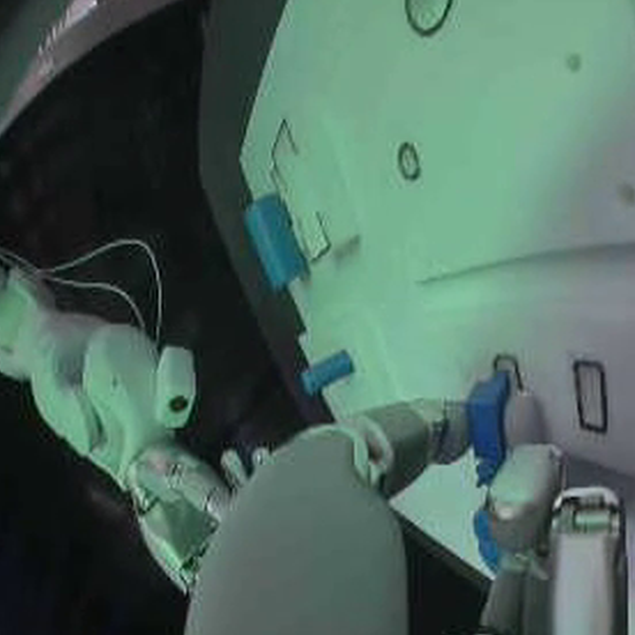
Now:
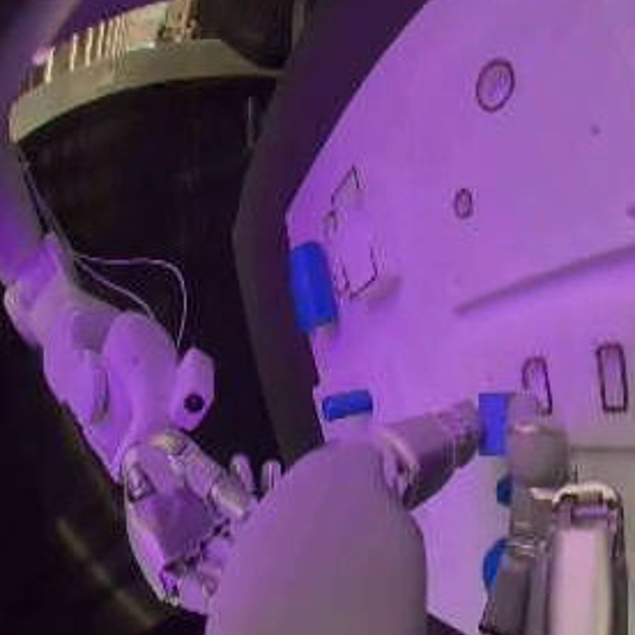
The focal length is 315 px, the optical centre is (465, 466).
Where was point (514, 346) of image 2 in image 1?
[484, 335]
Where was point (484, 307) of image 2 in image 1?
[448, 285]
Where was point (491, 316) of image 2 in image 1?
[456, 297]
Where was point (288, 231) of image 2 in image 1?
[245, 178]
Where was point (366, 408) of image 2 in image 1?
[348, 371]
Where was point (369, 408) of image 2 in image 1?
[351, 371]
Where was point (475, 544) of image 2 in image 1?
[468, 497]
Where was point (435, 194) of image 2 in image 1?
[377, 146]
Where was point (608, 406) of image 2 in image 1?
[589, 421]
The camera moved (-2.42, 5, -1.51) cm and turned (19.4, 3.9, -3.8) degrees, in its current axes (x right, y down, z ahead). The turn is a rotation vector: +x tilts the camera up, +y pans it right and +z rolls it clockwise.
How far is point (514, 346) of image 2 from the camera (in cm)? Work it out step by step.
Match in image 1: (484, 335)
Lens distortion: too large to triangulate
Estimated depth ≈ 15.4 cm
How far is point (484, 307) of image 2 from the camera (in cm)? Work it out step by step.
Match in image 1: (448, 285)
Lens distortion: too large to triangulate
Estimated depth ≈ 15.9 cm
